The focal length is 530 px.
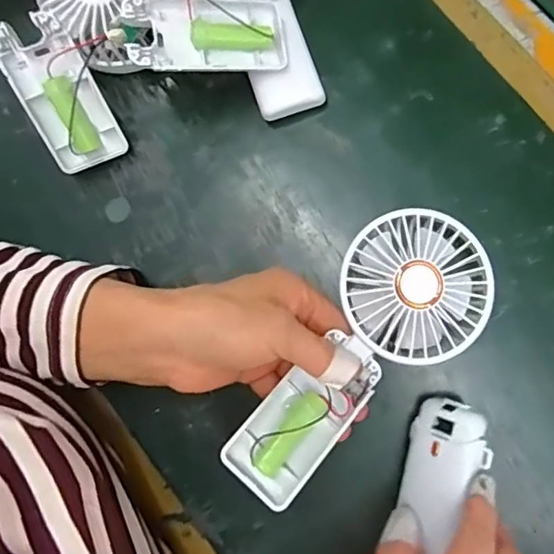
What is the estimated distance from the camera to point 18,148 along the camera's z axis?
389mm

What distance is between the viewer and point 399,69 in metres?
0.35

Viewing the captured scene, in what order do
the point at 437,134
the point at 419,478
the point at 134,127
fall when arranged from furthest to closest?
the point at 134,127 → the point at 437,134 → the point at 419,478

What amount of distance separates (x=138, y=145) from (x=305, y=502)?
25.6 cm

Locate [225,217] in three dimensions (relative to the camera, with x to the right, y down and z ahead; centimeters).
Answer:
(-3.2, -4.1, 36.1)

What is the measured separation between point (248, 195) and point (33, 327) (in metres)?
0.14

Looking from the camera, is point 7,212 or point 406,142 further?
point 7,212

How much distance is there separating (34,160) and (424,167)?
26.5cm

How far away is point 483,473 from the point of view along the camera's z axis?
29.0 centimetres

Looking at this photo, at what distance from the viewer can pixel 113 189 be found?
37.3 centimetres

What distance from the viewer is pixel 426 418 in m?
0.32

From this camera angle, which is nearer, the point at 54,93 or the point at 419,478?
the point at 419,478

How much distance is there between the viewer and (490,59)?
0.33 m

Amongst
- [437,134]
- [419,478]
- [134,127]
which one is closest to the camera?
[419,478]

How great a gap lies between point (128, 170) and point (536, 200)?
274 millimetres

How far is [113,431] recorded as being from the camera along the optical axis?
354mm

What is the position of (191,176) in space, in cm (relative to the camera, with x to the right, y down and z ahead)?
(-5.6, -6.9, 36.6)

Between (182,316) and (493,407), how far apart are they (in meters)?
0.20

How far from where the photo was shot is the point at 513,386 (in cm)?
32.9

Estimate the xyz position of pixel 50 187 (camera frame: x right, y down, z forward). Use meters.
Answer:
(-0.149, -0.062, 0.380)

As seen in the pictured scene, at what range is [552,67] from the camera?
331 millimetres

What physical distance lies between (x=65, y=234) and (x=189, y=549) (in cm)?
21.0

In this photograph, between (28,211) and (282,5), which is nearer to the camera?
(282,5)
